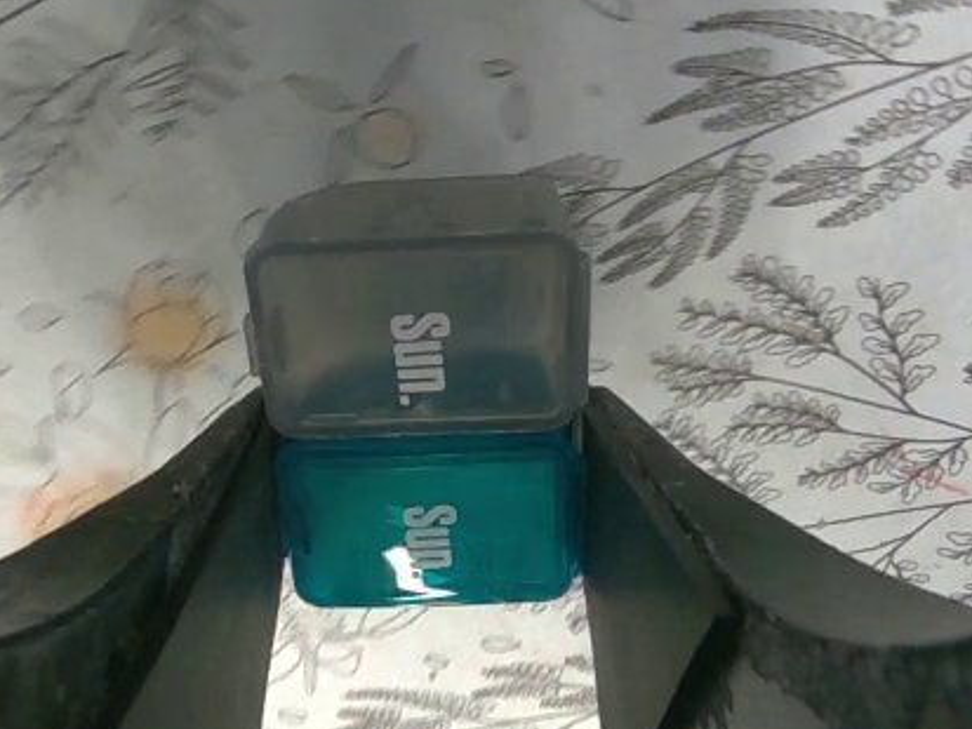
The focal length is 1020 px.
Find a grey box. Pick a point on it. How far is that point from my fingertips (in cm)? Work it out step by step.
Where the fingertips would meet: at (432, 412), depth ≈ 14.9 cm
Grey box: at (417, 276), depth ≈ 11.5 cm
Forward = object depth - fingertip depth = 11.5 - 14.9 = -3.4 cm
Right of the fingertips ≈ -0.1 cm
Down from the fingertips ≈ -1.9 cm
Straight-line distance = sqrt(forward^2 + right^2 + down^2) = sqrt((-3.4)^2 + (-0.1)^2 + (-1.9)^2) = 3.9 cm
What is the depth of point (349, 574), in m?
0.130
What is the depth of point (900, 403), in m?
0.160
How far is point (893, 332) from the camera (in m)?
0.154
